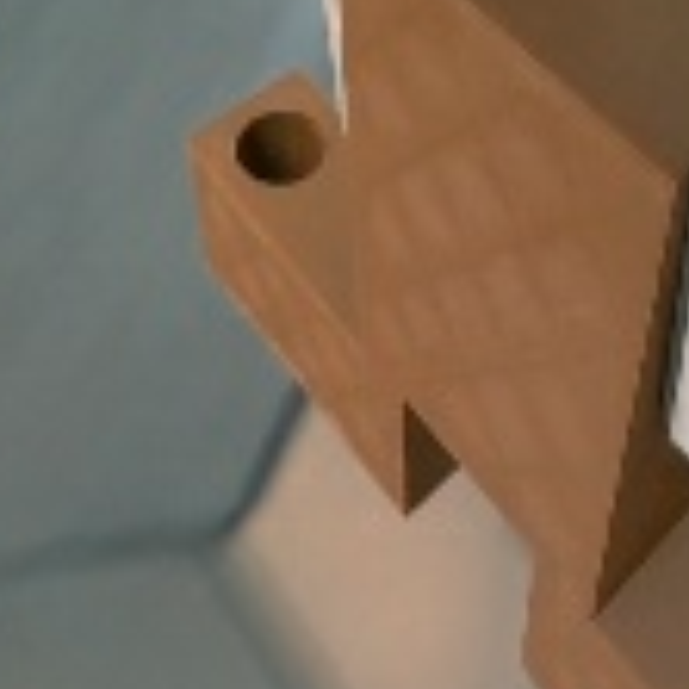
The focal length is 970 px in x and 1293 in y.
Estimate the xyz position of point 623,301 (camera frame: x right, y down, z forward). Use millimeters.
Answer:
(33, -4, 111)

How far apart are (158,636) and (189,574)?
0.032m

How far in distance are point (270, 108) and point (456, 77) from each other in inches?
4.01

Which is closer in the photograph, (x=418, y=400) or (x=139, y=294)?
(x=418, y=400)

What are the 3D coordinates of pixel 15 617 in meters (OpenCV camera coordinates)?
(-0.175, 0.111, 0.546)

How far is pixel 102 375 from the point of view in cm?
53.0

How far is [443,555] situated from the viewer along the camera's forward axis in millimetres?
475

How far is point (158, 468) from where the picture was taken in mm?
545

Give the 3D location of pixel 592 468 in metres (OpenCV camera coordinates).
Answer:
(0.034, 0.013, 0.129)

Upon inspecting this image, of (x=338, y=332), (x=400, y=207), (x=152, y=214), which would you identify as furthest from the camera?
(x=152, y=214)

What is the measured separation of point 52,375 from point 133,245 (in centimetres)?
6.8

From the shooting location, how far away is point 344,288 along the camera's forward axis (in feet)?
0.620

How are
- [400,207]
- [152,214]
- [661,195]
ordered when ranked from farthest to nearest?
[152,214] → [400,207] → [661,195]

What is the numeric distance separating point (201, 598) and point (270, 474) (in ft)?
0.209

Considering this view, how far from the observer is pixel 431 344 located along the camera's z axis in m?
0.153

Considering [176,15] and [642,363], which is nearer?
[642,363]

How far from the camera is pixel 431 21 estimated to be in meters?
0.124

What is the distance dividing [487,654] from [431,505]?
2.47 inches

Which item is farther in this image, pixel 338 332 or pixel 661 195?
pixel 338 332

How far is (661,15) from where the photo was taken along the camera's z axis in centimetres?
11.5

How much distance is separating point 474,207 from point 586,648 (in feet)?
0.191

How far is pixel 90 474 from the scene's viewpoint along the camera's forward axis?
546 mm

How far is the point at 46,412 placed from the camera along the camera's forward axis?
533mm
